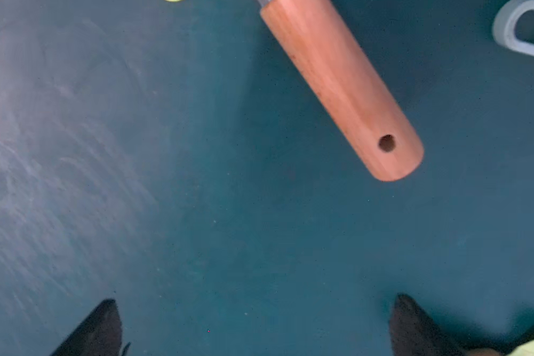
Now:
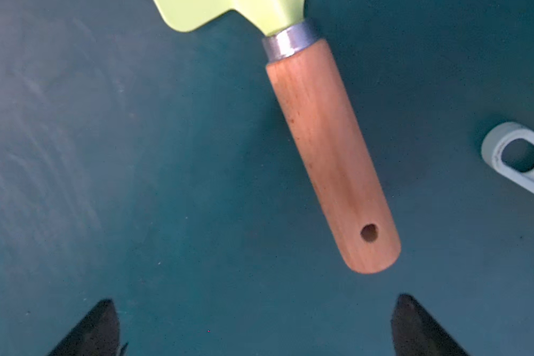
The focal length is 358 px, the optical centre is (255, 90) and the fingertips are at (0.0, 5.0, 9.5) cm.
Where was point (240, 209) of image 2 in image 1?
[273, 153]
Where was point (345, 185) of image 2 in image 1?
[354, 105]
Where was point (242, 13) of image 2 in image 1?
out of view
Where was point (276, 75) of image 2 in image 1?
[268, 18]
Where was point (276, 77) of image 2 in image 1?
[269, 19]
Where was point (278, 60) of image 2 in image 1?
[268, 3]
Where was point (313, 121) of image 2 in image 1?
[311, 52]
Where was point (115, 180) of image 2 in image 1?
[156, 156]
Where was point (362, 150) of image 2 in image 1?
[366, 66]
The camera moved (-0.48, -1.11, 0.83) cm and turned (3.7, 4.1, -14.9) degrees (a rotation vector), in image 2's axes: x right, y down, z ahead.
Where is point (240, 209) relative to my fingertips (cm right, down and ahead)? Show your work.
Match in image 1: (273, 153)
Lens distortion: small, but non-square pixels can throw off triangulation
Depth ≈ 16.4 cm
Right of the camera ≈ -0.7 cm
Down from the camera ≈ 5.1 cm
Offset = (right, down, depth) - fingertips = (-0.7, 5.1, 16.4) - (0.0, 5.0, 9.5) = (-0.7, 0.1, 6.9) cm
If I closed now, would that point be between the fingertips? no
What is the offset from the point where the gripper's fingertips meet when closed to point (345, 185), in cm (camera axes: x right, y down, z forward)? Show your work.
Match in image 1: (354, 105)
Lens distortion: small, but non-square pixels can throw off triangulation
Depth ≈ 12.3 cm
Right of the camera ≈ 3.1 cm
Down from the camera ≈ 3.1 cm
Offset = (right, down, depth) - fingertips = (3.1, 3.1, 12.3) - (0.0, 5.0, 9.5) = (3.1, -1.9, 2.8) cm
If I closed now, would that point be between the fingertips? no
